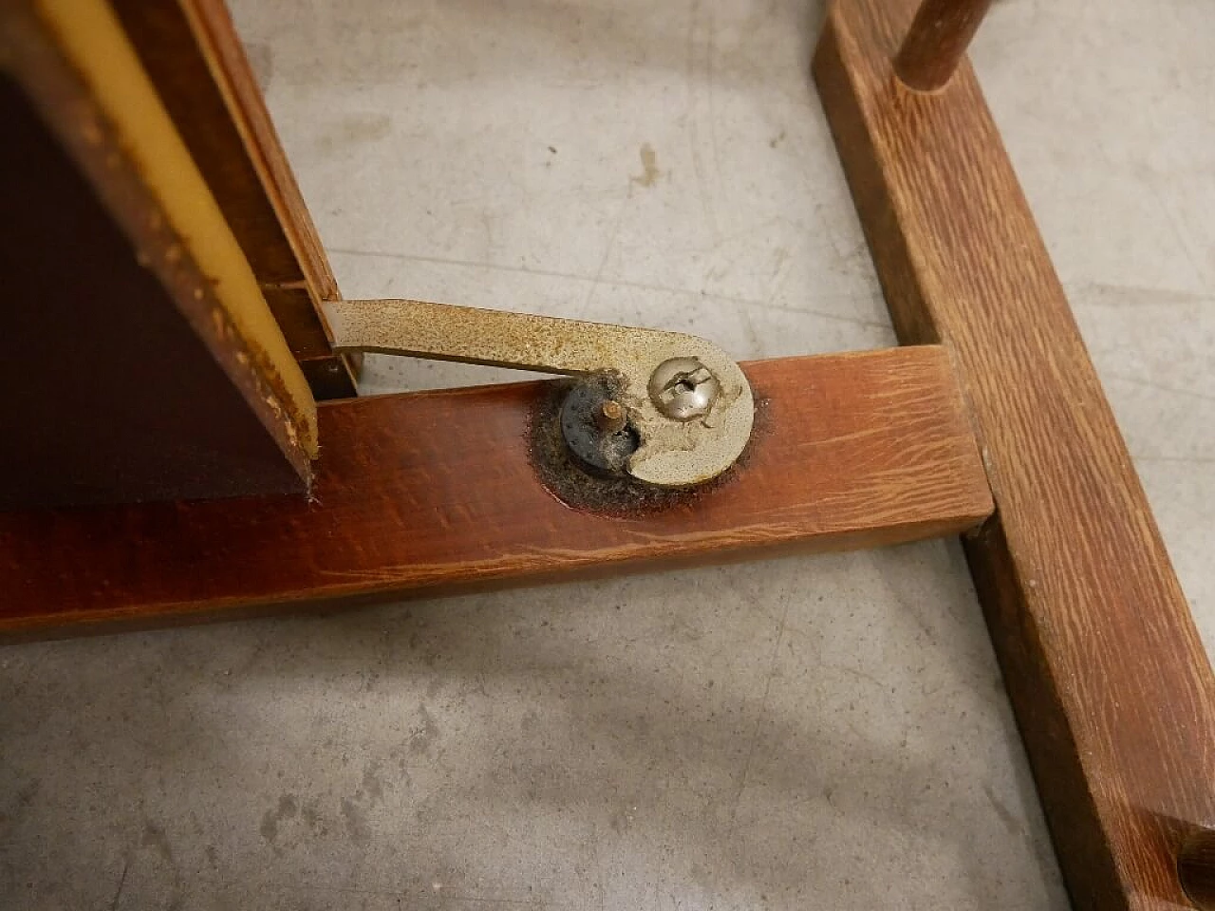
Prompt: Give me the depth of the pivot screw seen at column 683, row 387.
Response: 18.2 centimeters.

Prompt: What depth does the camera see point column 1074, row 390 at?
Response: 20.3 centimeters.

Prompt: Compute the depth of the metal bracket in camera coordinates.
Response: 18.3 centimeters.

Prompt: Determine whether point column 615, row 397 is located at a distance greater than 10 centimeters from the camera. Return a boolean.
Response: True

Prompt: I need to know if point column 853, row 0 is closer than 10 centimeters to the camera. Return a boolean.
Response: False

Prompt: What's the distance to point column 1192, row 411 from the camera position?
Response: 22.3 centimeters.

